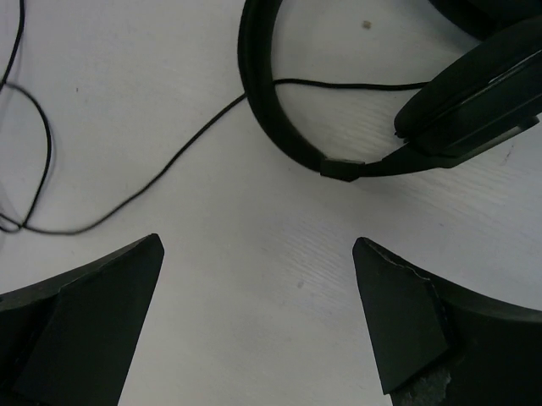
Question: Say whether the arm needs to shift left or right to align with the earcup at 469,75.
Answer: The answer is right.

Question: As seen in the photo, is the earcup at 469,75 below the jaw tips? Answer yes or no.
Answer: No.

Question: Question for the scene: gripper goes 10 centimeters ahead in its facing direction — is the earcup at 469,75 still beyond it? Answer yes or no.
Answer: No.

